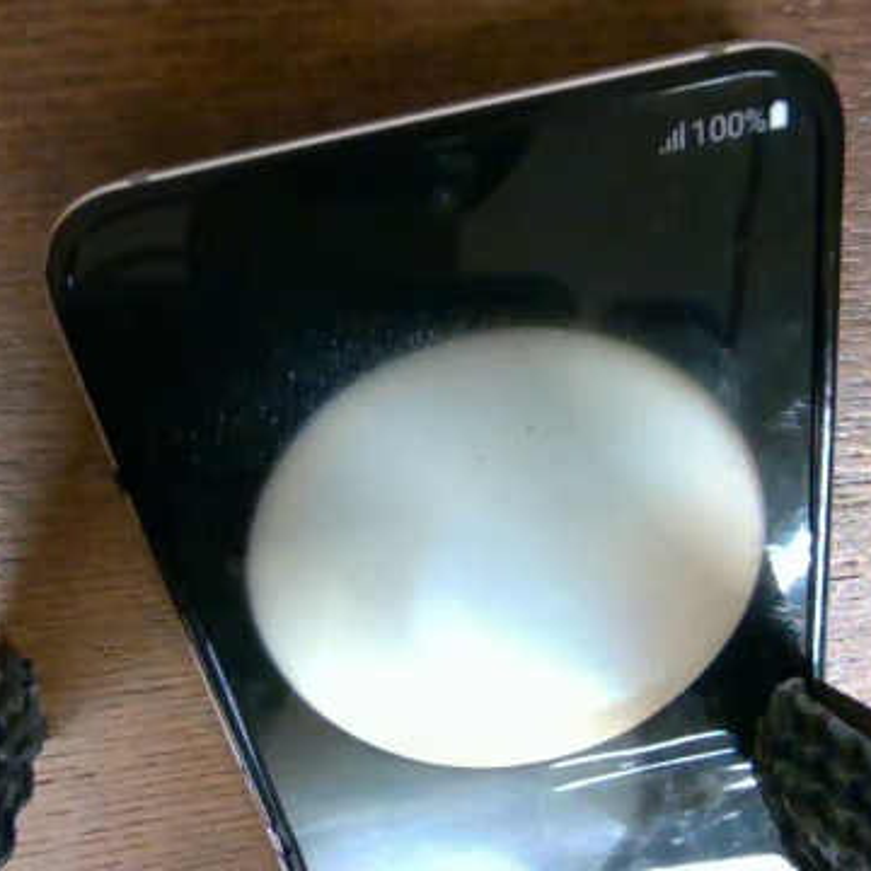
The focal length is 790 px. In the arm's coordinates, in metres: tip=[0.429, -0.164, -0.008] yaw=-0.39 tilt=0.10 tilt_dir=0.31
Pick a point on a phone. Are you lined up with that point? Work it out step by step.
Phone: pixel (603, 202)
Where the gripper would land: (407, 715)
Gap right in the image ≈ 0.017 m
Gap up in the image ≈ 0.060 m
Image right, in the arm's axes = (cos(yaw), sin(yaw)) = (cos(-0.39), sin(-0.39)) = (0.925, -0.380)
Image up, in the arm's axes = (-sin(yaw), cos(yaw)) = (0.380, 0.925)
Move = gap right × image right + gap up × image up = 0.017 × (0.925, -0.380) + 0.060 × (0.380, 0.925) = (0.039, 0.049) m
New position = tip + move = (0.429, -0.164) + (0.039, 0.049) = (0.468, -0.115) m
Length of the move = √(0.039² + 0.049²) = 0.063 m
Lined up (within 0.02 m)? 0.063 ≥ 0.02, so no
